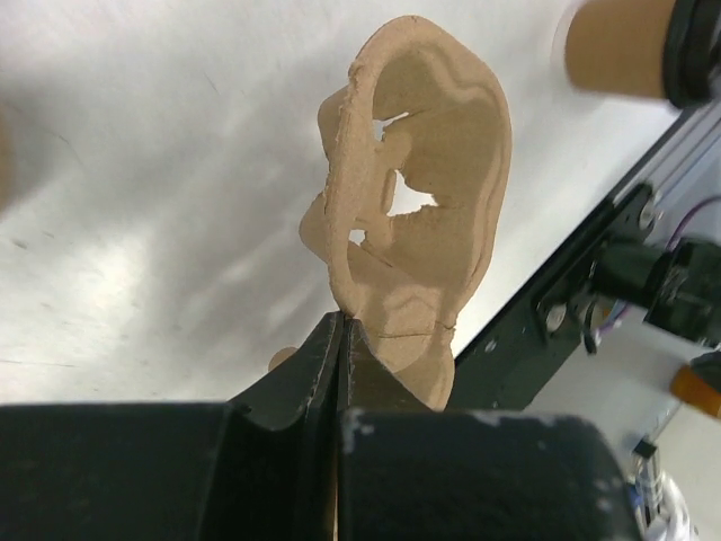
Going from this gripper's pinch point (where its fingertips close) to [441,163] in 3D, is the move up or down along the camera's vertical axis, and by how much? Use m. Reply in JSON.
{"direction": "up", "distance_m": 0.066}

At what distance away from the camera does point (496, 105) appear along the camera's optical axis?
0.174m

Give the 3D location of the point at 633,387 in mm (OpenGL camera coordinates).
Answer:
(411, -166, -654)

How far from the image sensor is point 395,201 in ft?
0.952

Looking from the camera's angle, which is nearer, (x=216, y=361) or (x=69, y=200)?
(x=69, y=200)

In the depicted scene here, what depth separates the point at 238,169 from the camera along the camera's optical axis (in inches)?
8.98

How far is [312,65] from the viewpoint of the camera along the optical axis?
232 millimetres

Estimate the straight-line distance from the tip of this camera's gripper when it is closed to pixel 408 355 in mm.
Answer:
41

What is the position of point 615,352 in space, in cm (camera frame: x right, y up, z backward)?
(33.6, -10.0, -57.3)

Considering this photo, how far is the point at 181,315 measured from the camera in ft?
0.776

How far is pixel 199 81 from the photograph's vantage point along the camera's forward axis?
0.205 metres

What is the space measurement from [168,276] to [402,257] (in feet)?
0.394

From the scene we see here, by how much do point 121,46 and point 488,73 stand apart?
151 mm

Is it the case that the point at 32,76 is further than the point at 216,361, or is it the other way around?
the point at 216,361

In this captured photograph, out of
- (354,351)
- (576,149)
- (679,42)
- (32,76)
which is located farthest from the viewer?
(576,149)

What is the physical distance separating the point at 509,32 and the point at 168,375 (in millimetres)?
308

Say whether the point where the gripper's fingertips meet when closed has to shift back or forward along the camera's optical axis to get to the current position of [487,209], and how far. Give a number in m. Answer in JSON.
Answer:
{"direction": "forward", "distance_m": 0.042}

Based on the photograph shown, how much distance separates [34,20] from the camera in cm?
16.7

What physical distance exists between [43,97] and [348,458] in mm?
209

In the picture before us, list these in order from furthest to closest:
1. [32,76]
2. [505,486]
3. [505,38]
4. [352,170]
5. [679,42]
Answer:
[505,38]
[679,42]
[32,76]
[352,170]
[505,486]

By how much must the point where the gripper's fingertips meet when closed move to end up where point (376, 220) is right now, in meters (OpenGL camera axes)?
(0.013, 0.042, -0.048)

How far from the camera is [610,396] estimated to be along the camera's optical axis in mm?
613

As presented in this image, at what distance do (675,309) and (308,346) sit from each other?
390 mm

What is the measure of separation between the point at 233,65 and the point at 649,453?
2.885 ft

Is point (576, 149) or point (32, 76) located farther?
point (576, 149)

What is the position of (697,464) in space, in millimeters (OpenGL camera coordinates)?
(732, -408, -944)

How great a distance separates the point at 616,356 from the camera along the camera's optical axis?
58.1cm
